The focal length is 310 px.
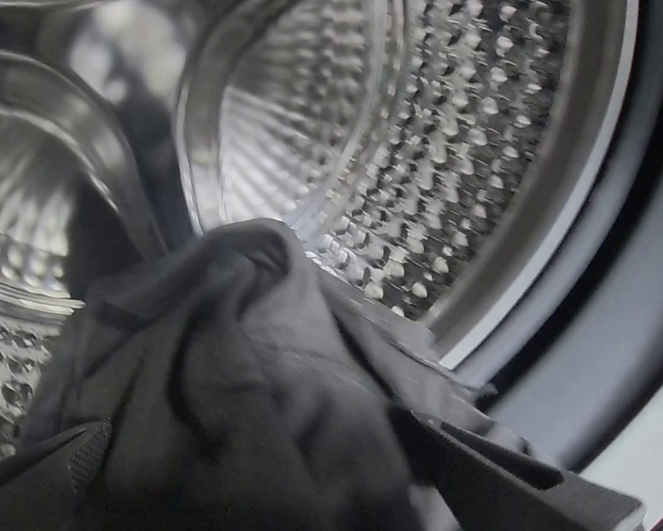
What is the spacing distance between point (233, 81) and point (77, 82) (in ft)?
0.370

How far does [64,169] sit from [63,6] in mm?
115

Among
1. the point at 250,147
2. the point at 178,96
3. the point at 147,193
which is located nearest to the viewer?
the point at 178,96

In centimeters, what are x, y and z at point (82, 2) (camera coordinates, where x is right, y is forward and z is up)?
(-13.2, 10.7, 15.8)

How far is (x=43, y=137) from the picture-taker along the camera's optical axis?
14.4 cm

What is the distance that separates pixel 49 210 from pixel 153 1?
6.54 inches

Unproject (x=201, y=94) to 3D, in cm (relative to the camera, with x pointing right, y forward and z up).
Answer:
(-8.8, 19.2, 12.6)

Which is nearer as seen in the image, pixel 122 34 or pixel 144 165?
pixel 122 34

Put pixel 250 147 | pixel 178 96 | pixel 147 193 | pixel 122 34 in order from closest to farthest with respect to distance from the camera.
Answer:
pixel 122 34 < pixel 178 96 < pixel 147 193 < pixel 250 147

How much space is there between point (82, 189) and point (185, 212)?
88 millimetres

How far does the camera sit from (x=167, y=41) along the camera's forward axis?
156mm

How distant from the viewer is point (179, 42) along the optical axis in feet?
0.529

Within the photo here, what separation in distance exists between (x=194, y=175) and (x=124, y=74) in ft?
0.311

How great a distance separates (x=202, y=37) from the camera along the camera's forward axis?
0.169 metres

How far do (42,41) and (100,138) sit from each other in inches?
3.03

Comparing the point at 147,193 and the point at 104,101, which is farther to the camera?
the point at 147,193

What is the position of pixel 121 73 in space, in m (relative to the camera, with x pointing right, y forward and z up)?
(-0.129, 0.150, 0.129)

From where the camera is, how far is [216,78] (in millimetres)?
194

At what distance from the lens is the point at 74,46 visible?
4.77 inches

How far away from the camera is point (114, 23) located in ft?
0.417

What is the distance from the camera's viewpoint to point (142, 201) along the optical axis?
0.212 meters

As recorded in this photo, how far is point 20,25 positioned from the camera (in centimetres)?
9.2

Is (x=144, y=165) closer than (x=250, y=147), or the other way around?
(x=144, y=165)
